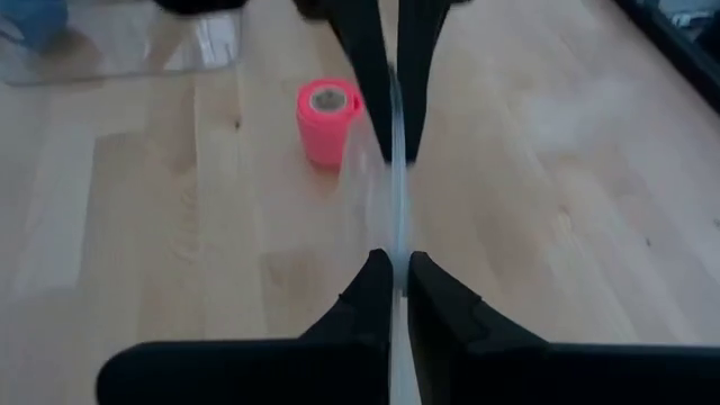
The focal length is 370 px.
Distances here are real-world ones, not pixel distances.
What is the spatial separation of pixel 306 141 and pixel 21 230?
231mm

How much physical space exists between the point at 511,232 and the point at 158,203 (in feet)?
0.958

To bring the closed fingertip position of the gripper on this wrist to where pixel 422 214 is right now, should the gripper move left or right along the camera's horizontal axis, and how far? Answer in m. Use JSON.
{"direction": "right", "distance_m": 0.039}

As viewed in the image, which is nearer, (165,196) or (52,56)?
(165,196)

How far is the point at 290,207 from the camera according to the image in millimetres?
303

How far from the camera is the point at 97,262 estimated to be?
273 mm

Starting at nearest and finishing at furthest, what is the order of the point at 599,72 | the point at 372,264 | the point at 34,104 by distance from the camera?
the point at 372,264 → the point at 34,104 → the point at 599,72

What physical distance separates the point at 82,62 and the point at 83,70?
0.038ft

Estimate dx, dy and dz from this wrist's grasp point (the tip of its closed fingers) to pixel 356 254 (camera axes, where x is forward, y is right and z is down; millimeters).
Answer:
(177, -16, 21)

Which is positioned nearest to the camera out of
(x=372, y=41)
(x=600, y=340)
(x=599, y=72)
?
(x=372, y=41)

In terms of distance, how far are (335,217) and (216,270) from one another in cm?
10.0

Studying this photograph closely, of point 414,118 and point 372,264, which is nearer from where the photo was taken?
point 372,264

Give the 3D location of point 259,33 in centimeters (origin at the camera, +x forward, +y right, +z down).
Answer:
(40.3, -11.5, -19.0)

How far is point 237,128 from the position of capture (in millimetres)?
339

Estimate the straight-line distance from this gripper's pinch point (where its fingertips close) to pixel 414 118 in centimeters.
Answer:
4.8

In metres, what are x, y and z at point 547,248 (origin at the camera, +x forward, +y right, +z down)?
(0.297, 0.150, 0.035)

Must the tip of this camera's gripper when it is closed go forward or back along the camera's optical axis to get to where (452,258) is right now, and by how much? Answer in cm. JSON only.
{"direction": "forward", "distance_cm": 17.9}

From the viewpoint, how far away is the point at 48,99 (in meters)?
0.345

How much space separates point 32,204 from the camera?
0.293m

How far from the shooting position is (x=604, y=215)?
314 mm

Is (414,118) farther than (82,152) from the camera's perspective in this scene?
No

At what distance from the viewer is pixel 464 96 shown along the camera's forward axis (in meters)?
0.373

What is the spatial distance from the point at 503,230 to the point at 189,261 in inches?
9.86

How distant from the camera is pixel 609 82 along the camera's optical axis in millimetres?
393

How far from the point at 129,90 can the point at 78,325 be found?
0.733ft

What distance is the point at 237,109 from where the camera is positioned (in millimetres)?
350

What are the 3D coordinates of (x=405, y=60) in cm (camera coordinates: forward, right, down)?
(11.7, 1.4, -4.6)
